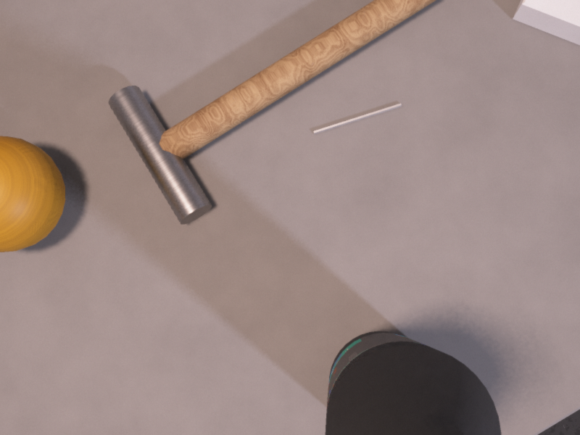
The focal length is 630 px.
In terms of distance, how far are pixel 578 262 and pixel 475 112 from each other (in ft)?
0.440

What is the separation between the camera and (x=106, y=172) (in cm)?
49.8

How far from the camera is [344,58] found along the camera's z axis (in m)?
0.497

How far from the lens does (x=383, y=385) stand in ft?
0.841

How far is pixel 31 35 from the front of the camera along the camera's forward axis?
519 millimetres

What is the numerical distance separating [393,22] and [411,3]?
0.019 meters

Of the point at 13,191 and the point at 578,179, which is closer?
the point at 13,191

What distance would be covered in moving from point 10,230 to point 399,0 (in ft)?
1.065

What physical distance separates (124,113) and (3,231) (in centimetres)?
12.1

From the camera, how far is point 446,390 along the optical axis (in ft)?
0.816

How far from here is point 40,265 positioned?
0.490 meters

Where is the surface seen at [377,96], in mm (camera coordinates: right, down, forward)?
(68, -93, 491)

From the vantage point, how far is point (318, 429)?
45.9 centimetres

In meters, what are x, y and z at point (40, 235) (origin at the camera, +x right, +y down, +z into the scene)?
(-0.179, 0.013, 0.454)

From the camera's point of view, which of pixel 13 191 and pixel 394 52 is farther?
pixel 394 52

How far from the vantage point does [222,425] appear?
1.522 ft

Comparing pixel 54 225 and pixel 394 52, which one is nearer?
pixel 54 225

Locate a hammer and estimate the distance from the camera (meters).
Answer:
(242, 102), 0.472 meters
